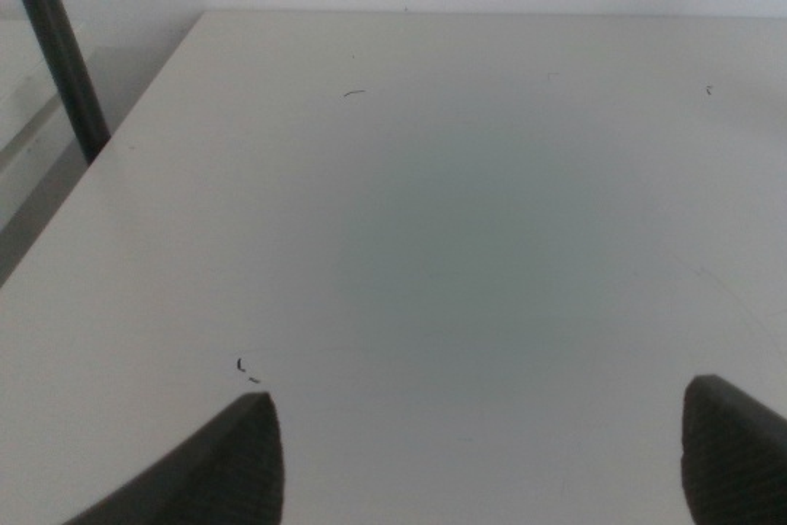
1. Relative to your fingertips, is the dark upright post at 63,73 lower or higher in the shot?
higher
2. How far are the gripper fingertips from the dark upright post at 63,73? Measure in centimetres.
36.6 cm
